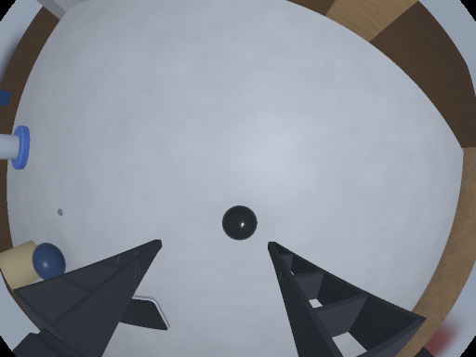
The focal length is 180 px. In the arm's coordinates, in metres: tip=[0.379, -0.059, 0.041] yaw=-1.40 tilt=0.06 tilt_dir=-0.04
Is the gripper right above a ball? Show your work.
Ball: pixel (239, 222)
Where the gripper would land: (220, 215)
Error right in the picture ≈ 0.019 m
Error up in the picture ≈ 0.003 m
Picture right, in the arm's axes = (cos(yaw), sin(yaw)) = (cos(-1.40), sin(-1.40)) = (0.170, -0.985)
Picture up, in the arm's axes = (-sin(yaw), cos(yaw)) = (0.985, 0.170)
Move = error right · picture right + error up · picture up = 0.019 · (0.170, -0.985) + 0.003 · (0.985, 0.170) = (0.006, -0.018) m
Goal = tip + move = (0.379, -0.059) + (0.006, -0.018) = (0.385, -0.077) m
Distance to move = √(0.006² + (-0.018)²) = 0.019 m
Lined up (within 0.02 m)? 0.019 < 0.02, so yes
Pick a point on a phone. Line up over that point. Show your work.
Phone: pixel (145, 313)
Where the gripper would land: (220, 215)
Error right in the picture ≈ -0.116 m
Error up in the picture ≈ -0.157 m
Picture right, in the arm's axes = (cos(yaw), sin(yaw)) = (cos(-1.40), sin(-1.40)) = (0.170, -0.985)
Picture up, in the arm's axes = (-sin(yaw), cos(yaw)) = (0.985, 0.170)
Move = error right · picture right + error up · picture up = -0.116 · (0.170, -0.985) + (-0.157) · (0.985, 0.170) = (-0.174, 0.088) m
Goal = tip + move = (0.379, -0.059) + (-0.174, 0.088) = (0.205, 0.029) m
Distance to move = √((-0.174)² + 0.088²) = 0.195 m
Lined up before moving (within 0.02 m)? 0.195 ≥ 0.02, so no
